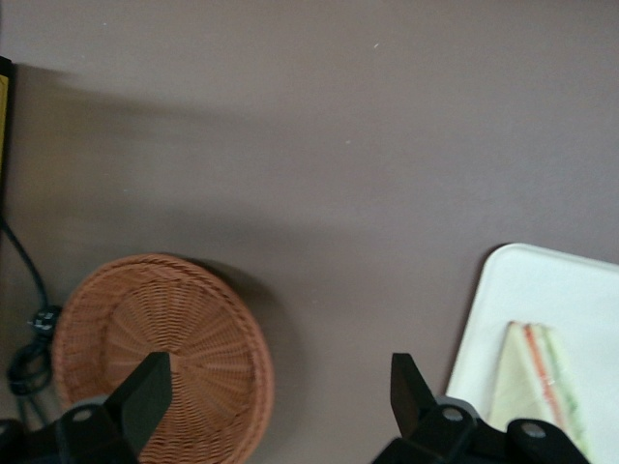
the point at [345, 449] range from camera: 473 mm.
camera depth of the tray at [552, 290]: 412 mm.
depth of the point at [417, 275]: 439 mm.
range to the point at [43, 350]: 531 mm.
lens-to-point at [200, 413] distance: 489 mm.
